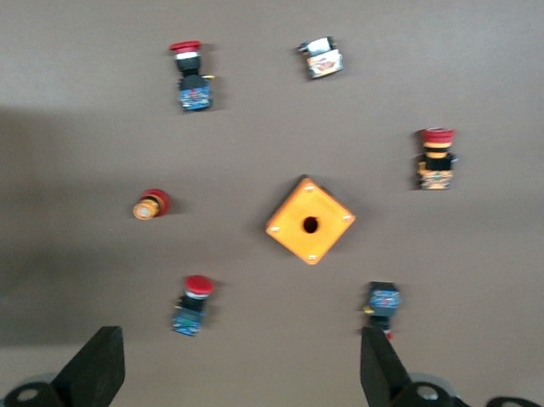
Can you tell how far the spot at [139, 223] is from the camera, in inches? Roughly is fine. Leave out the unit.
=> 21
The spot at [56, 249]: less than 17 inches from camera? Write 1 for yes and 0 for no.
=> 0
the spot at [238, 385] vs the spot at [308, 136], which is further away
=> spot at [238, 385]
